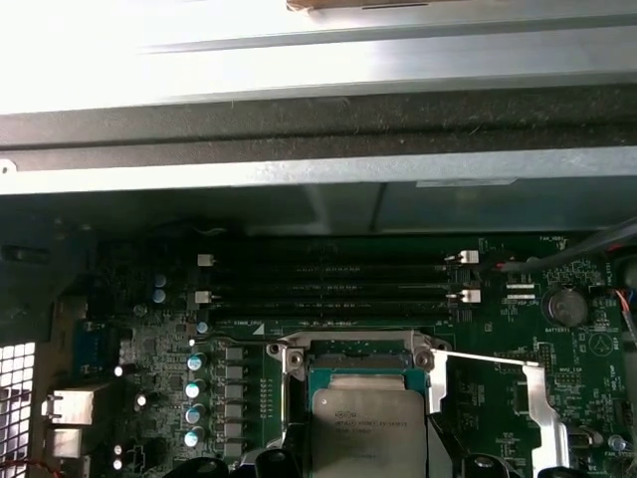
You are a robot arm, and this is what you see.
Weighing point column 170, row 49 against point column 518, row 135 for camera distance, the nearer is point column 518, row 135.
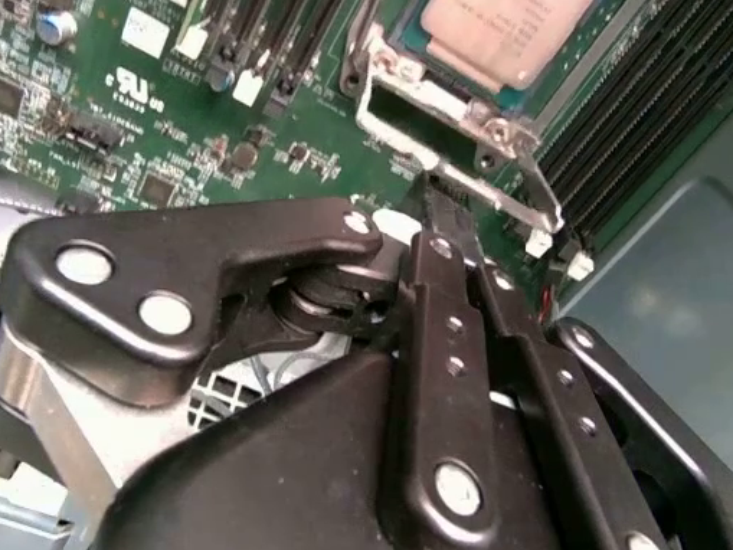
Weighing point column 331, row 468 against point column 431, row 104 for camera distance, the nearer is point column 331, row 468.
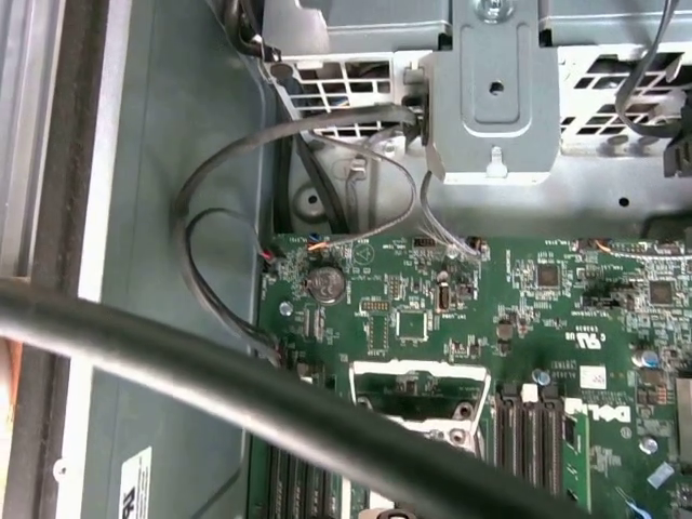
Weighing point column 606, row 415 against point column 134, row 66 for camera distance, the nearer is point column 134, row 66.
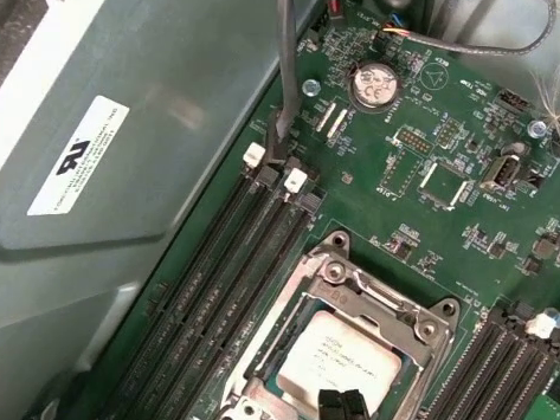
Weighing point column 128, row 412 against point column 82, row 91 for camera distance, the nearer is point column 82, row 91.
